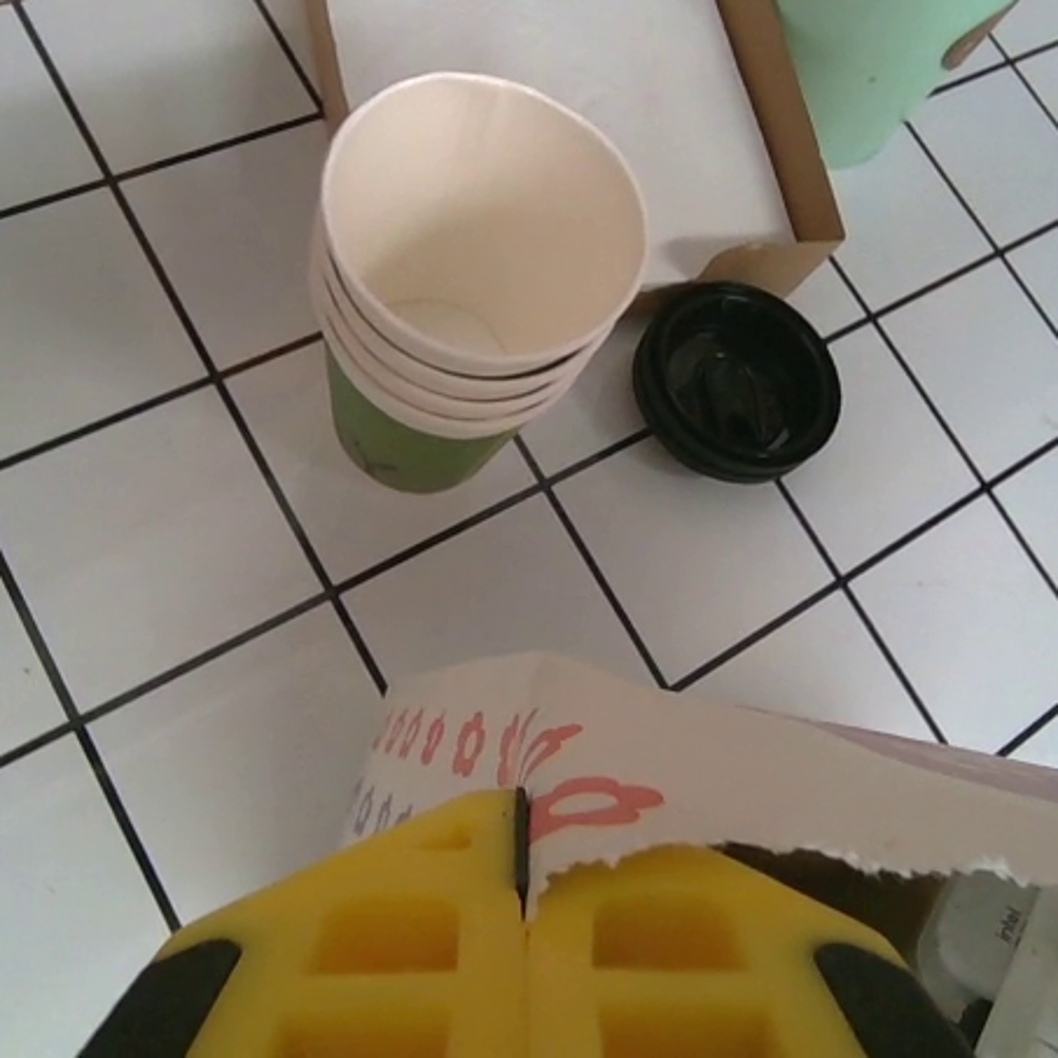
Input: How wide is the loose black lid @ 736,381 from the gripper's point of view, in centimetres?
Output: 9.0 centimetres
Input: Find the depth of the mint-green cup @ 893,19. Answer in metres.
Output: 0.398 metres
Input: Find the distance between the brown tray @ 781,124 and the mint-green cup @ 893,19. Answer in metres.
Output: 0.061 metres
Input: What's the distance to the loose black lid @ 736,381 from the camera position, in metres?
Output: 0.410 metres
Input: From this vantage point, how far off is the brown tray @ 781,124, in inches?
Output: 16.9 inches
